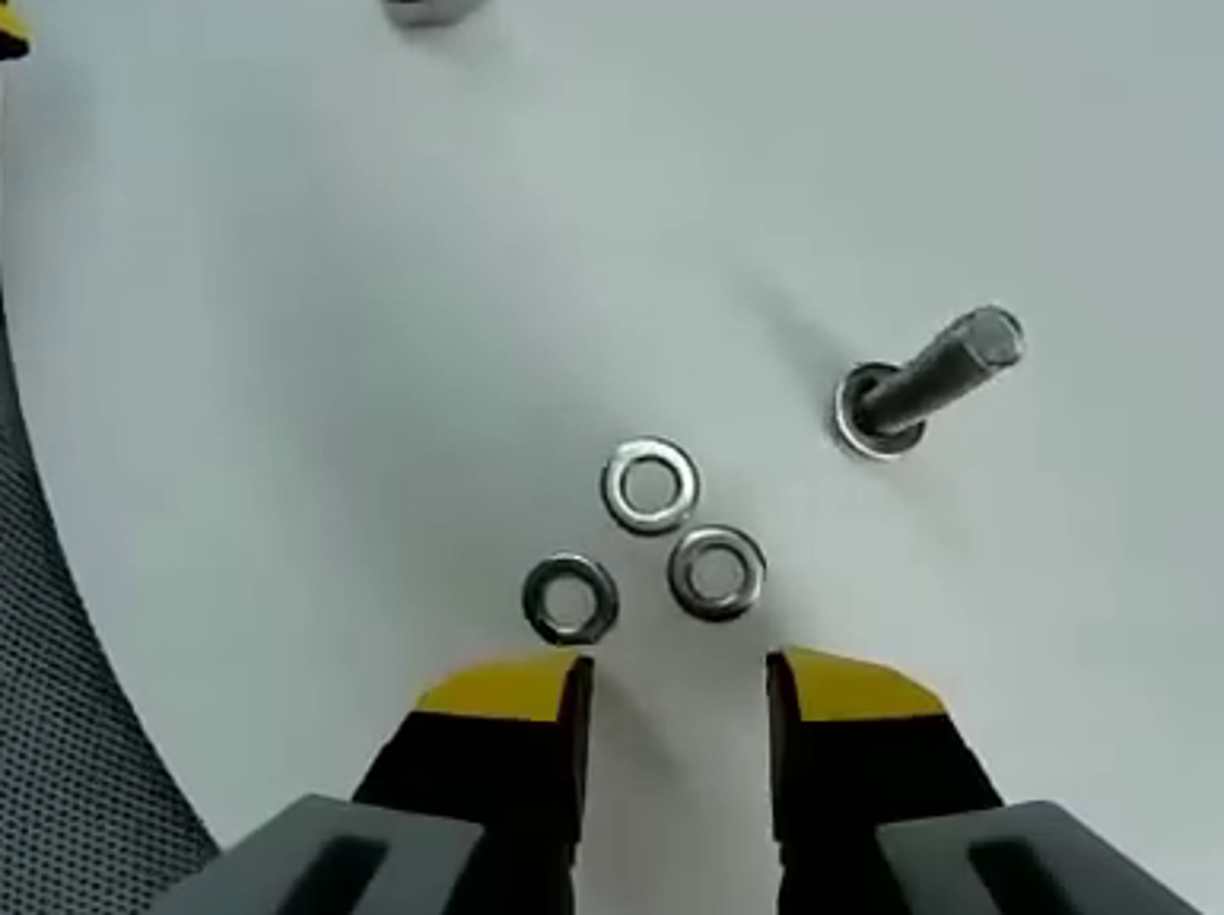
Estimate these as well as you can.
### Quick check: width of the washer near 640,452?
1.9 centimeters.

